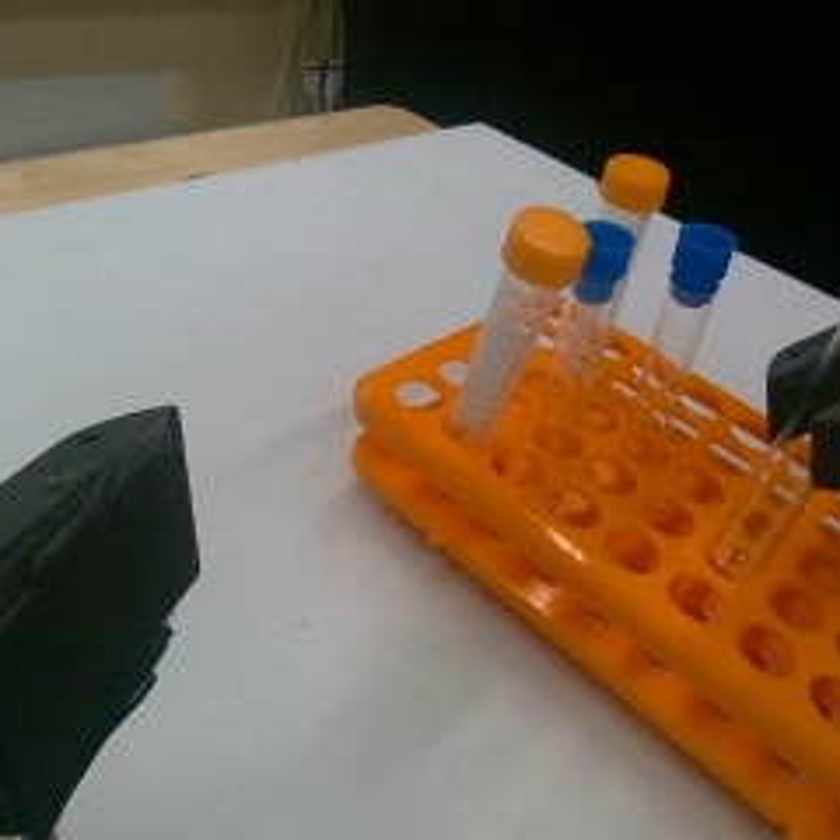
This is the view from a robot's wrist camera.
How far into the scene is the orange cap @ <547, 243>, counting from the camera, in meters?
Approximately 0.188 m.
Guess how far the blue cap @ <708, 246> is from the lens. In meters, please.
Close to 0.208 m.
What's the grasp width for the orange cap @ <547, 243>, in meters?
Best guess: 0.020 m.
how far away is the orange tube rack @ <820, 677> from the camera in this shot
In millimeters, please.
Depth: 203 mm.
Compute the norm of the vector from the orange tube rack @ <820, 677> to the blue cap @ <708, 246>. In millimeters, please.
About 121 mm apart.
